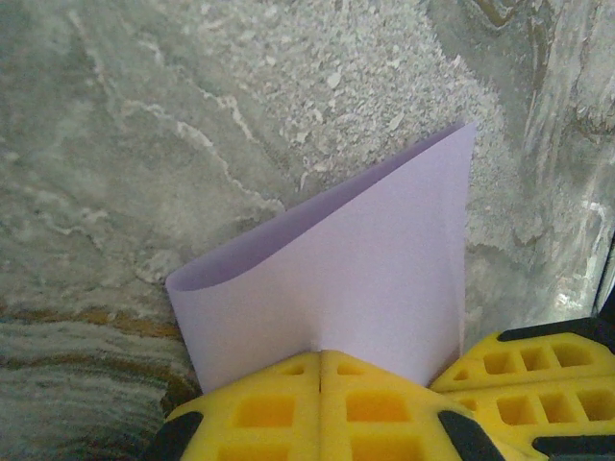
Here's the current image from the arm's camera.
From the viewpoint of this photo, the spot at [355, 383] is 7.3 centimeters away.
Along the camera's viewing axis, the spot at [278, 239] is 7.6 centimeters out.
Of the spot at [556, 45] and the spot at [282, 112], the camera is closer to the spot at [282, 112].
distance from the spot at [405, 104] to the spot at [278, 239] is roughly 4.8 centimeters
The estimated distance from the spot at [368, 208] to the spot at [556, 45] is 11.7 centimeters.
